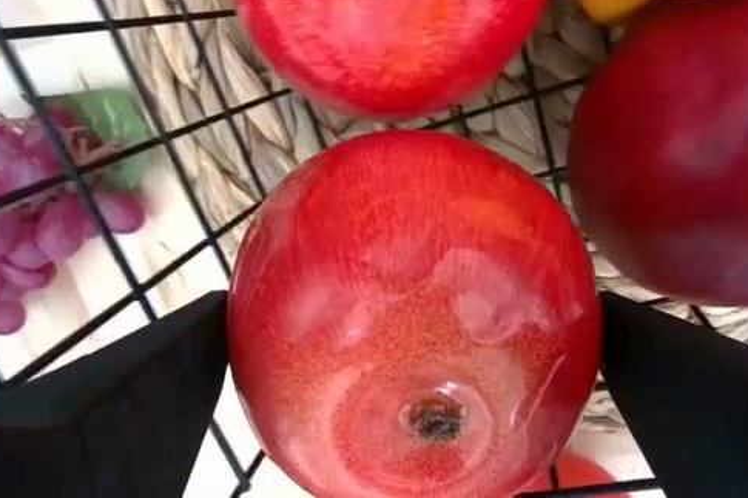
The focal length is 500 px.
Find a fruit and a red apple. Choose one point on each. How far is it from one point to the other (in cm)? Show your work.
Fruit: at (412, 326), depth ≈ 7.8 cm
Red apple: at (389, 25), depth ≈ 9.7 cm
Offset in the image plane ≈ 5.5 cm
Depth offset = 9.7 - 7.8 = 1.9 cm
Distance = sqrt(offset in the image plane^2 + depth offset^2) = sqrt(5.5^2 + 1.9^2) = 5.8 cm
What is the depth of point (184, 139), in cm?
19.4
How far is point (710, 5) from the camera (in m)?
0.105
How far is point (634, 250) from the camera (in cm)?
12.1
